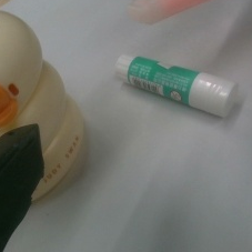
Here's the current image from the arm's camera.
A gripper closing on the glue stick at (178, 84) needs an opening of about 2.5 cm.
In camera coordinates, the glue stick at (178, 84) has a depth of 17.4 cm.
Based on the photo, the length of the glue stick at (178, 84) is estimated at 10.1 cm.
